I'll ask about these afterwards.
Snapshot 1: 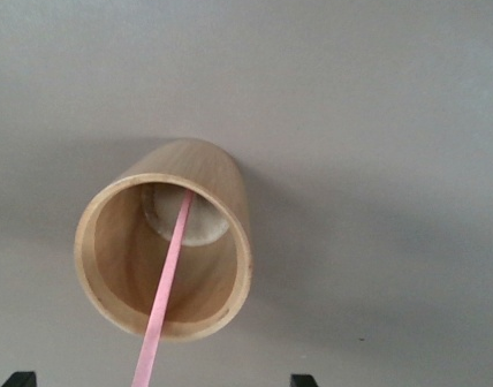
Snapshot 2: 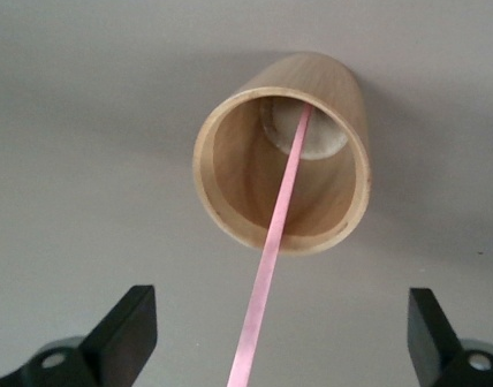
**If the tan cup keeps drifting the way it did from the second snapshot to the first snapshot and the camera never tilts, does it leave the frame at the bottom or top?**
Bottom.

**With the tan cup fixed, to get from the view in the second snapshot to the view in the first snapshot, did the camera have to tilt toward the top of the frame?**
Yes.

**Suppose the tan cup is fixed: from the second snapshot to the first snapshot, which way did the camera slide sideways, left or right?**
Right.

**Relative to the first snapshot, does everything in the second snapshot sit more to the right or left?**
Right.

